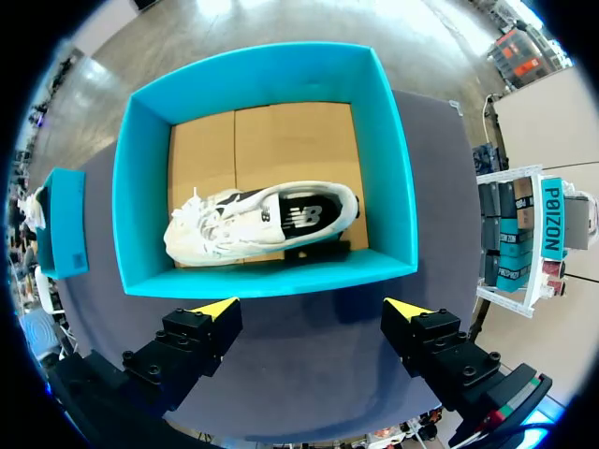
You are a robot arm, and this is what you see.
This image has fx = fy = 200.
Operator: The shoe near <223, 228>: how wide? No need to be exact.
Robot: Around 7 centimeters
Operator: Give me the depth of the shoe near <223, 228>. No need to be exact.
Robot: Around 22 centimeters
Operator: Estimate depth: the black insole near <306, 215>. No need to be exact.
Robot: Around 27 centimeters
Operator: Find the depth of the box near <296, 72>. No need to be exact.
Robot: Around 22 centimeters
